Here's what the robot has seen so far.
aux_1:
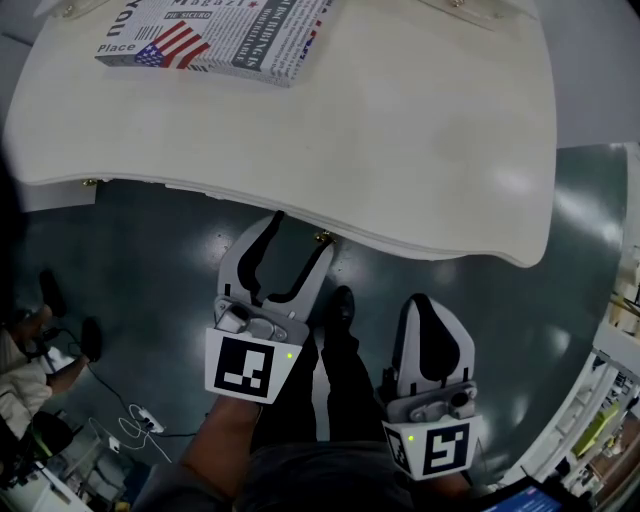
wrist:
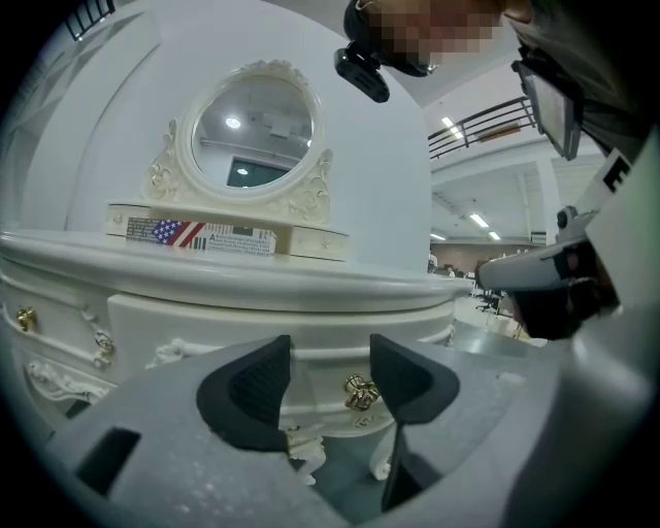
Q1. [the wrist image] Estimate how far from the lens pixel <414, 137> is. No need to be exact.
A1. I'd say 80 cm.

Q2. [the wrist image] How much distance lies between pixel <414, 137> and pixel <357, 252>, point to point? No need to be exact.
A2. Roughly 92 cm in a straight line.

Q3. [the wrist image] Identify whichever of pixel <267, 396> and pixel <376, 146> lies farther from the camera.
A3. Pixel <376, 146> is further.

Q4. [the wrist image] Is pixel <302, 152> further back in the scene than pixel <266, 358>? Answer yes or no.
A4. yes

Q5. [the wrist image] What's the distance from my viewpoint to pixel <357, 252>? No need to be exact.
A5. I'd say 64 cm.

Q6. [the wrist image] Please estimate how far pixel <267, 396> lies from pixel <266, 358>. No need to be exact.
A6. Approximately 2 cm.

